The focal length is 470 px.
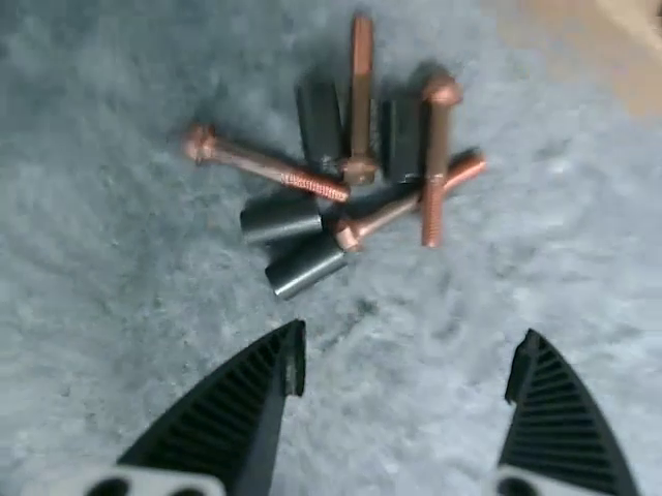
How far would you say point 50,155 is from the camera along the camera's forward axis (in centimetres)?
21.0

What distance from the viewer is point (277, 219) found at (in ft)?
0.662

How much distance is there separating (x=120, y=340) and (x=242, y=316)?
2.24 inches

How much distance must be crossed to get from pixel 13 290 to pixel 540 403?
0.737 ft

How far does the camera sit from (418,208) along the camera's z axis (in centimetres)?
20.9

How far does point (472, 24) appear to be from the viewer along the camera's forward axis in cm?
21.1

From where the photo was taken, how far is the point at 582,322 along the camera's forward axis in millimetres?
219

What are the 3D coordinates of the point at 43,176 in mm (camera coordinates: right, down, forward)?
(-135, -33, 211)

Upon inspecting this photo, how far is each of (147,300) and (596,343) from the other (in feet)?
0.689

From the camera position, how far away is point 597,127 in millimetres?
215

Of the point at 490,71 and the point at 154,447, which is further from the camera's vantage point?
the point at 490,71

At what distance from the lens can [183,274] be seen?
214 millimetres

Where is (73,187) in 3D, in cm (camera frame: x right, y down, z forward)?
(-12.2, -2.8, 21.1)

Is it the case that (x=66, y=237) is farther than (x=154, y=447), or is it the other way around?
(x=66, y=237)

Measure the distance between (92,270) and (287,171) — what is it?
0.100 meters

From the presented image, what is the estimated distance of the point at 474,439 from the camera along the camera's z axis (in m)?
0.223

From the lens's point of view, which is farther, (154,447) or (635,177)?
(635,177)

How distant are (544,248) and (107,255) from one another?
0.201 meters

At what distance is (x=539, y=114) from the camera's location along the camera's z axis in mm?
214

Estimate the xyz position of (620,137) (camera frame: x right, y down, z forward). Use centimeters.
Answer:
(12.7, -5.1, 21.5)

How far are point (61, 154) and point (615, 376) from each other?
0.905ft
